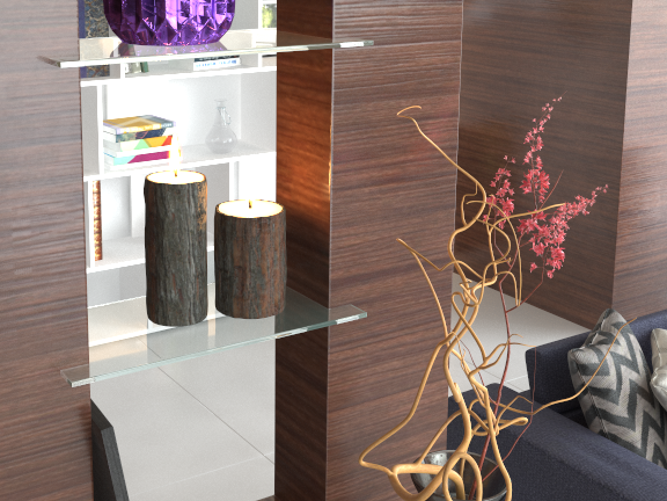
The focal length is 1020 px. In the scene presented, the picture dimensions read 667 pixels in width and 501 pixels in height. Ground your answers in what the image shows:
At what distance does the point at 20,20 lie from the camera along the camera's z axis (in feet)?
2.76

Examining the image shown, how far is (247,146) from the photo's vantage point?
14.1 ft

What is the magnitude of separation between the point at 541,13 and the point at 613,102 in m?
0.52

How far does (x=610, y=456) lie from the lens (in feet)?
7.85

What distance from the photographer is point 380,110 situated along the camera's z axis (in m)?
1.09

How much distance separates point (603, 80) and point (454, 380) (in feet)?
4.40

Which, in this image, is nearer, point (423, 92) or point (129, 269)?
point (423, 92)

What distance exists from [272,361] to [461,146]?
1.51m

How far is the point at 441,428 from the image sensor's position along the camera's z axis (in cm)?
105

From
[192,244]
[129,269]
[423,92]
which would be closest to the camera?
[192,244]

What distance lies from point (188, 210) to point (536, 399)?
1857 millimetres

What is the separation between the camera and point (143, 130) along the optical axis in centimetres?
389

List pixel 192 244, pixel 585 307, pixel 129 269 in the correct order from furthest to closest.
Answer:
pixel 585 307
pixel 129 269
pixel 192 244

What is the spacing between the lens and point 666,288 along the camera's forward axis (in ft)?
14.9

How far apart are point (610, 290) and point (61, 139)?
371 centimetres

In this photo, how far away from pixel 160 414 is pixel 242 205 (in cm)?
264

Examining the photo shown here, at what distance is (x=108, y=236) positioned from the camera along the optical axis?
4.22 meters

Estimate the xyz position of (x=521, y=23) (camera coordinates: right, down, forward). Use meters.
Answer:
(0.82, -0.99, 4.46)

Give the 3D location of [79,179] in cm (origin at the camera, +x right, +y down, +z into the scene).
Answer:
(-23, -6, 91)

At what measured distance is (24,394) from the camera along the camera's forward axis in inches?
37.0

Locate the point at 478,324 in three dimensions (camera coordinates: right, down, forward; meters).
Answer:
(0.61, 0.30, 4.50)

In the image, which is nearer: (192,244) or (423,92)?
(192,244)

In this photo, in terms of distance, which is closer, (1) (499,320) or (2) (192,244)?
(2) (192,244)
